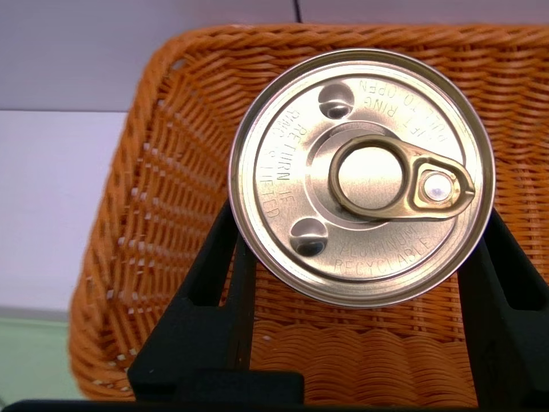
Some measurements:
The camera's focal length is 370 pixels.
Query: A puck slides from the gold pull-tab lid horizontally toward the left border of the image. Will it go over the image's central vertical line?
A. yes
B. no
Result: A
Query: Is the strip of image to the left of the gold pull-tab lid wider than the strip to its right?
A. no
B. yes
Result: B
